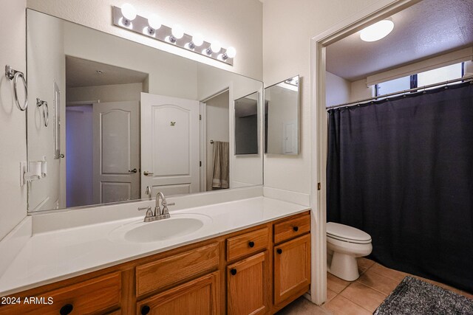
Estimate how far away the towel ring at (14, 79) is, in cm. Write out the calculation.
Edge pixels: (8, 65), (24, 111)
Actual span ≈ 19.9 cm
Span in pixels = sqrt((24 - 8)^2 + (111 - 65)^2) = 49 px
Focal length ≈ 210 px
Distance = focal length * actual span / span in pixels = 210 * 19.9 / 49 = 85.3 cm
